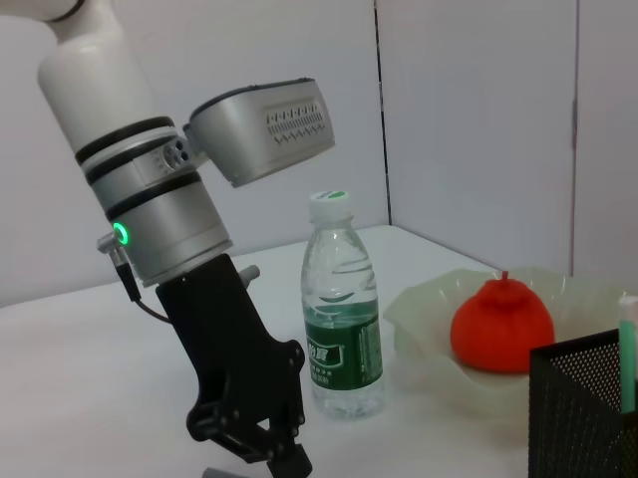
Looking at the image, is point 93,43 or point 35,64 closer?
point 93,43

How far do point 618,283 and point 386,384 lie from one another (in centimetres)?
24.9

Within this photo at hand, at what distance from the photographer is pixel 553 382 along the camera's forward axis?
317 millimetres

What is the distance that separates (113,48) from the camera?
1.024 ft

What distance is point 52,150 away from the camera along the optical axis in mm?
799

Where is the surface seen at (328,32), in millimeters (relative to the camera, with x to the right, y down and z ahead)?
(4, -304, 886)

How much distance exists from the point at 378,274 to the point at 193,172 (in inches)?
18.93

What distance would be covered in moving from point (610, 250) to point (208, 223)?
1.386ft

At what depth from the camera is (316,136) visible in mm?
343

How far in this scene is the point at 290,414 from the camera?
0.35 meters

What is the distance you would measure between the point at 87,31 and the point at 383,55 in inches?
26.11

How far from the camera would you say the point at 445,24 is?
0.76m

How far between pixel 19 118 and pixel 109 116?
55.4cm

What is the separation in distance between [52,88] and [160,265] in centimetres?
10.4

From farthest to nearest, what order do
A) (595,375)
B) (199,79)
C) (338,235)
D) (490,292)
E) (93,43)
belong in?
(199,79), (490,292), (338,235), (595,375), (93,43)

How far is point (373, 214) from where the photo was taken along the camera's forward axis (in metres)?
0.99

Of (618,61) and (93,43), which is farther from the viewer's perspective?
(618,61)

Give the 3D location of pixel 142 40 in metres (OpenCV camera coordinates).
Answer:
(-0.241, -0.264, 0.800)

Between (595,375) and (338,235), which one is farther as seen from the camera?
(338,235)

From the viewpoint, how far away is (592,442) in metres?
0.29

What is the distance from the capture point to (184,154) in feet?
1.07

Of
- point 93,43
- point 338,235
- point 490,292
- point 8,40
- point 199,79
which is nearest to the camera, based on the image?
point 93,43

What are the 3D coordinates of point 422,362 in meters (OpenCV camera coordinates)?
(0.074, 0.094, 0.464)
